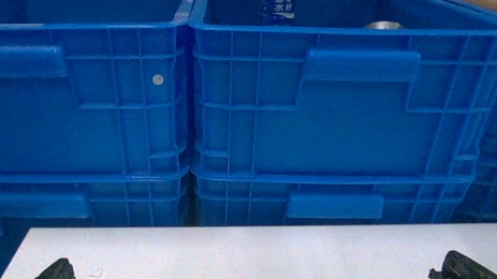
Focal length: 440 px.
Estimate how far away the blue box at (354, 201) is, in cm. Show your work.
Physical size ≈ 29.6 cm
Endpoints: (196, 199), (457, 203)
Size in the image = sqrt((457 - 196)^2 + (203 - 199)^2) = 261 px
Distance = focal length * physical size / size in the image = 440 * 29.6 / 261 = 49.9 cm
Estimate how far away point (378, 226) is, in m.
0.480
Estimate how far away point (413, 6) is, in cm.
62.6
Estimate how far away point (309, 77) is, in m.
0.398
